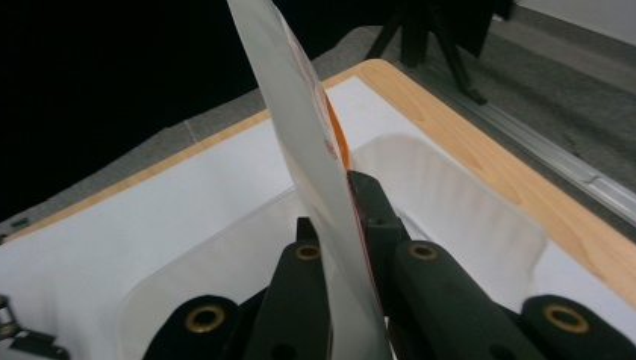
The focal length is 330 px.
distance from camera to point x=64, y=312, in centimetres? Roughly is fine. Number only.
30
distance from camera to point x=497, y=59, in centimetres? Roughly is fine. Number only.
138
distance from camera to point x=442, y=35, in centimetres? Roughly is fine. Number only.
121
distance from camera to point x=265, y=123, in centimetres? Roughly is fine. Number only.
42
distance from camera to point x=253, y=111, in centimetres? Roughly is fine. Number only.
128
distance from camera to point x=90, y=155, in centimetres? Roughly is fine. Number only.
111
